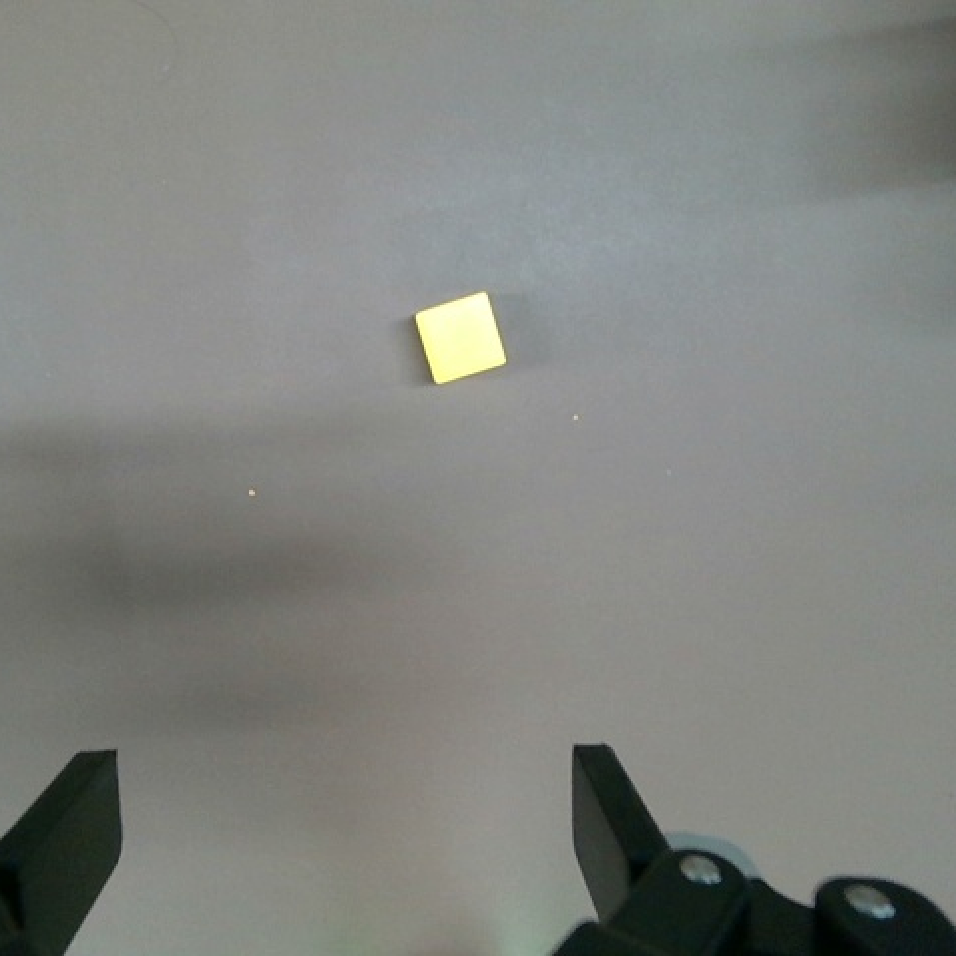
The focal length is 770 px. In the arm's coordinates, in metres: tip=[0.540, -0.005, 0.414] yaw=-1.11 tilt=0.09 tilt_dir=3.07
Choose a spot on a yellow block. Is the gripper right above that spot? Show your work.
Yellow block: at (457, 329)
Going straight down, the gripper lands at: (402, 453)
Gap right in the picture ≈ 0.039 m
Gap up in the picture ≈ 0.089 m
Picture right, in the arm's axes = (cos(yaw), sin(yaw)) = (cos(-1.11), sin(-1.11)) = (0.445, -0.896)
Picture up, in the arm's axes = (-sin(yaw), cos(yaw)) = (0.896, 0.445)
Move = gap right * picture right + gap up * picture up = 0.039 * (0.445, -0.896) + 0.089 * (0.896, 0.445) = (0.097, 0.005) m
New position = tip + move = (0.540, -0.005) + (0.097, 0.005) = (0.637, 0.000) m
Distance to move = sqrt(0.097^2 + 0.005^2) = 0.097 m
Lined up (within 0.02 m)? 0.097 >= 0.02, so no
